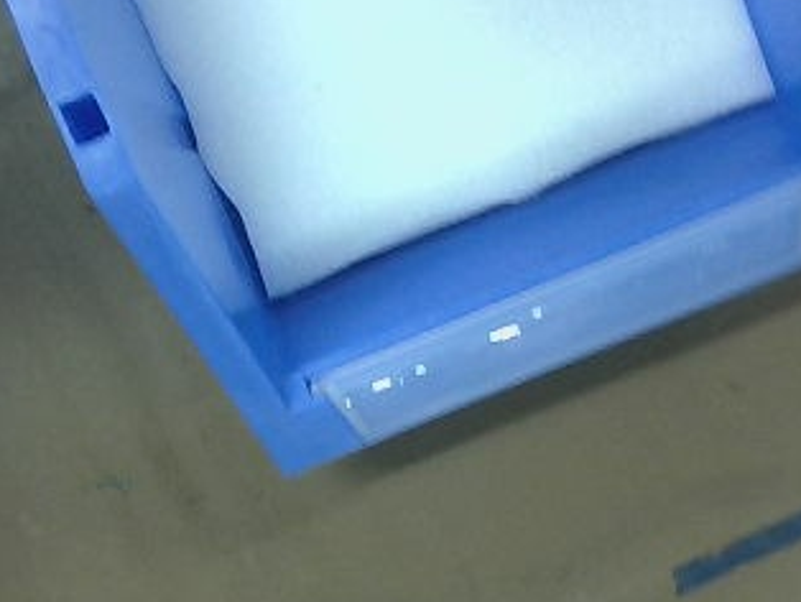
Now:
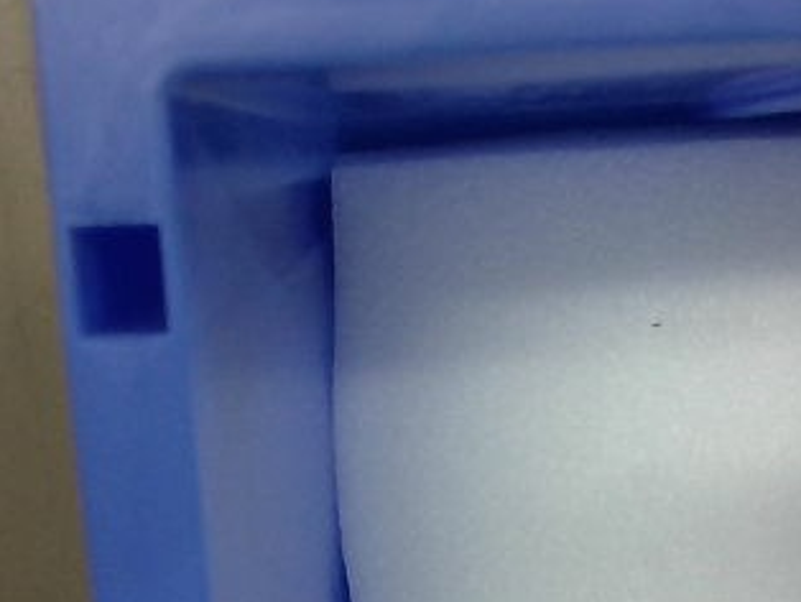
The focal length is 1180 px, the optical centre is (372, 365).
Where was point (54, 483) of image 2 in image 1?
out of view
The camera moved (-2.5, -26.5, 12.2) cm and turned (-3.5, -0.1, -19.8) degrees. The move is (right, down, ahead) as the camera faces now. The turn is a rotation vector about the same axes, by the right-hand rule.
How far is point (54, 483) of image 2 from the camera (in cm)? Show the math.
In image 1: out of view, so can't triangulate
Depth by eye ≈ 25.5 cm
